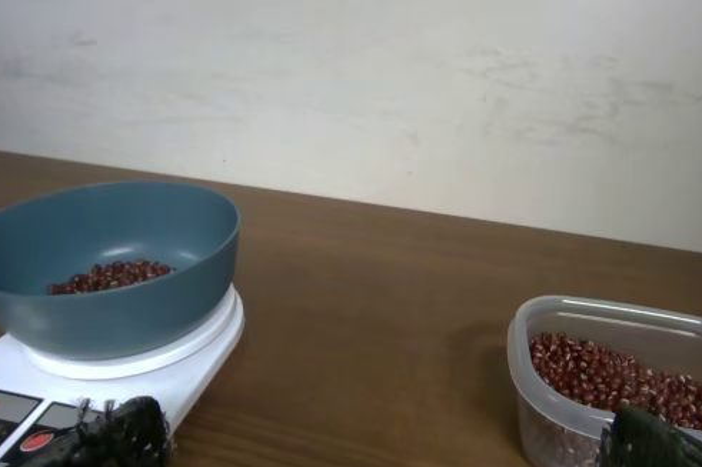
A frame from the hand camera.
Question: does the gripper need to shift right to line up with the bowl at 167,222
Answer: no

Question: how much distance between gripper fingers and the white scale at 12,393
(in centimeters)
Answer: ~30.4 cm

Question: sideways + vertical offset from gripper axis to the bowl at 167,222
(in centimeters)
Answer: left 18.8 cm, down 6.3 cm

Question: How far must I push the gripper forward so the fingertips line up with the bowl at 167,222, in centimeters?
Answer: ~29.0 cm

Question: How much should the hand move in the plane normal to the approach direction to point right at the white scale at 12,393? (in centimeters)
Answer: left 23.4 cm, down 12.4 cm

